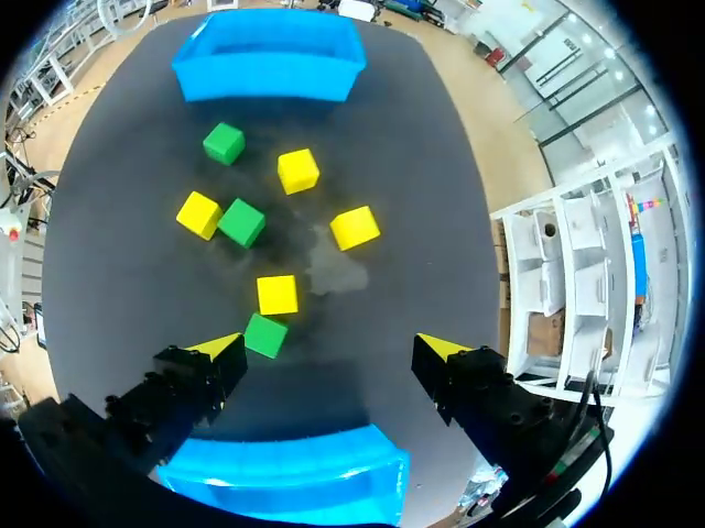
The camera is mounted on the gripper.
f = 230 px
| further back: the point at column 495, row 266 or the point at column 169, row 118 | the point at column 495, row 266 |
